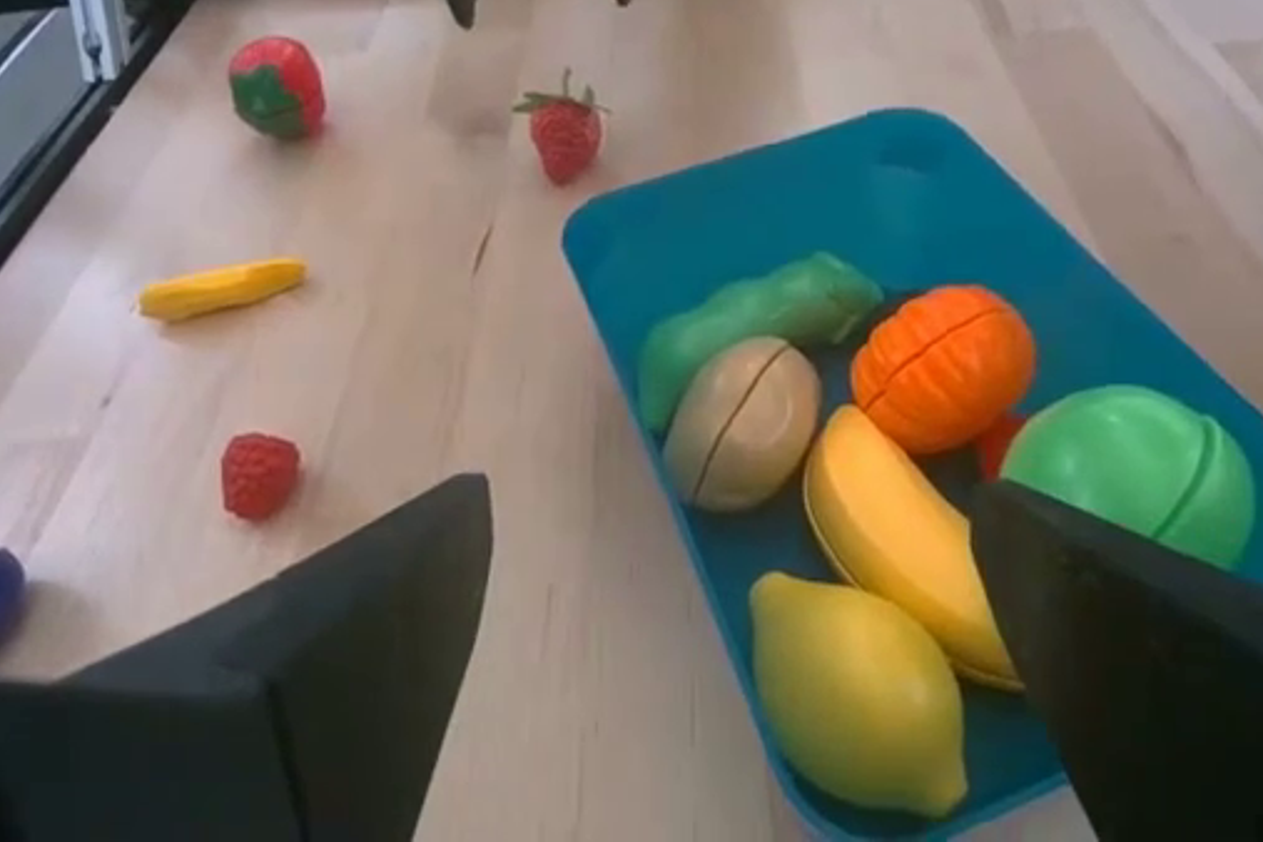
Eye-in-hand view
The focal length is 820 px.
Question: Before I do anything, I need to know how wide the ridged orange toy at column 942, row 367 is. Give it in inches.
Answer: 2.0

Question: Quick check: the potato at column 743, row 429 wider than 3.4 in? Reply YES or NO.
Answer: NO

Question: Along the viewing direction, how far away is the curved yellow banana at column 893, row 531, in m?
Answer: 0.209

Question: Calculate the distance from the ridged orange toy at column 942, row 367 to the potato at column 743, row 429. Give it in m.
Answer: 0.057

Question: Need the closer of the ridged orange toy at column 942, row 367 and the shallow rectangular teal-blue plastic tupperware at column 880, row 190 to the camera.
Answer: ridged orange toy

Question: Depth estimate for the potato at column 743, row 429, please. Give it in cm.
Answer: 22.4

